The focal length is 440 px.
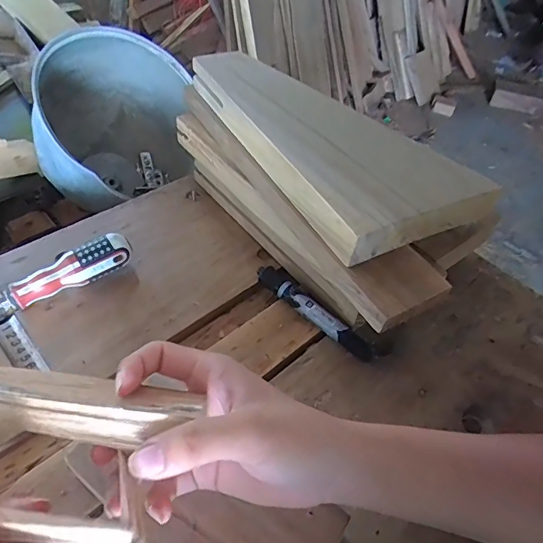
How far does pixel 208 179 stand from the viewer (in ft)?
1.722

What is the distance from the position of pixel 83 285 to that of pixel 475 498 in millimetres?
361

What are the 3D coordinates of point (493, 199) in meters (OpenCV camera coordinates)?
(0.194, -0.063, 0.384)

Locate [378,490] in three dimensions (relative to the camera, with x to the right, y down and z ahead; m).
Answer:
(0.062, 0.127, 0.255)

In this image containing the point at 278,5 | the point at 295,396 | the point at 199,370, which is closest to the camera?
the point at 199,370

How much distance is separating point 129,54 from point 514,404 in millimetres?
630

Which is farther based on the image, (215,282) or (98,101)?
(98,101)

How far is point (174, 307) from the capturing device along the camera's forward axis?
0.424 metres

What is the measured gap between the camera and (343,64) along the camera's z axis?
2606 millimetres

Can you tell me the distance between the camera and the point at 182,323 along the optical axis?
0.413 metres

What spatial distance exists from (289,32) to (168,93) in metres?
1.895

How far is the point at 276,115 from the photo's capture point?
42.4 cm

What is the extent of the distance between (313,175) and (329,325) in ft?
0.448

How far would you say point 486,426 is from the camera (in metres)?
0.369

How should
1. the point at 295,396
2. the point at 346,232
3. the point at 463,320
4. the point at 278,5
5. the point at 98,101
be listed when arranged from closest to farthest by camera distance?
the point at 346,232
the point at 295,396
the point at 463,320
the point at 98,101
the point at 278,5

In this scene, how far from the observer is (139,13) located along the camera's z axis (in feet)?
7.938

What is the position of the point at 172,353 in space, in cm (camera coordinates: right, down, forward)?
(-5.9, 4.8, 26.1)

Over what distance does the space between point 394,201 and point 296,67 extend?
224.6 centimetres

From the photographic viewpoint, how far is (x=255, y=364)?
1.278ft

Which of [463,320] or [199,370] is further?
[463,320]

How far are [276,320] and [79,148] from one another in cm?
46.1

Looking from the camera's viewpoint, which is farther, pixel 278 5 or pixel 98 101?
pixel 278 5

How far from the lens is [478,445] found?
27.8cm
